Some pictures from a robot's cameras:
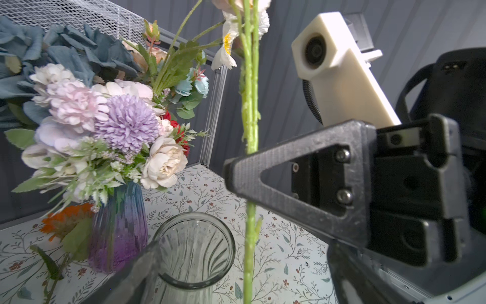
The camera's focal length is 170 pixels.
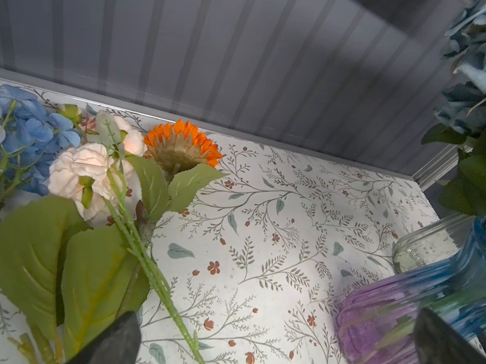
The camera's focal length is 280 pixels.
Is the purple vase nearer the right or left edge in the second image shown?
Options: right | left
right
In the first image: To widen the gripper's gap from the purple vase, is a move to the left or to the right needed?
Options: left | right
right
